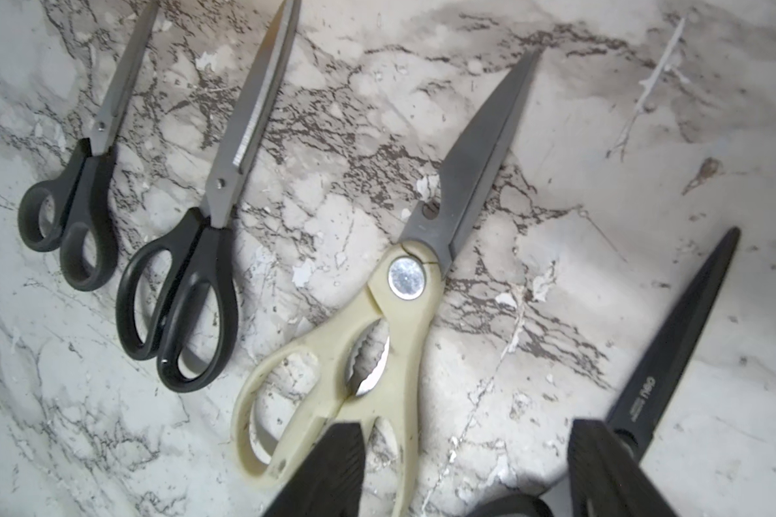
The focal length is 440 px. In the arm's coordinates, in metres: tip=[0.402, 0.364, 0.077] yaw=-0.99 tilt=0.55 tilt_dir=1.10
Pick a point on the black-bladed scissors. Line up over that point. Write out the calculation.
Black-bladed scissors: at (535, 516)
Where the gripper would land: (505, 357)
Error right in the picture ~ 0.012 m
Error up in the picture ~ -0.046 m
Picture right, in the arm's axes = (cos(yaw), sin(yaw)) = (cos(-0.99), sin(-0.99)) = (0.549, -0.836)
Picture up, in the arm's axes = (-sin(yaw), cos(yaw)) = (0.836, 0.549)
Move = error right * picture right + error up * picture up = 0.012 * (0.549, -0.836) + (-0.046) * (0.836, 0.549) = (-0.032, -0.035) m
Target = tip + move = (0.402, 0.364) + (-0.032, -0.035) = (0.370, 0.329) m
Distance to move = sqrt((-0.032)**2 + (-0.035)**2) = 0.047 m
Lined up before moving (within 0.02 m)? 0.047 >= 0.02, so no
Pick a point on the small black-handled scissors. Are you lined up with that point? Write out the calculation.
Small black-handled scissors: at (61, 224)
Where the gripper would land: (505, 357)
Error right in the picture ~ -0.218 m
Error up in the picture ~ 0.041 m
Picture right, in the arm's axes = (cos(yaw), sin(yaw)) = (cos(-0.99), sin(-0.99)) = (0.549, -0.836)
Picture up, in the arm's axes = (-sin(yaw), cos(yaw)) = (0.836, 0.549)
Move = error right * picture right + error up * picture up = -0.218 * (0.549, -0.836) + 0.041 * (0.836, 0.549) = (-0.085, 0.205) m
Target = tip + move = (0.402, 0.364) + (-0.085, 0.205) = (0.317, 0.569) m
Distance to move = sqrt((-0.085)**2 + 0.205**2) = 0.222 m
Lined up (within 0.02 m)? 0.222 >= 0.02, so no
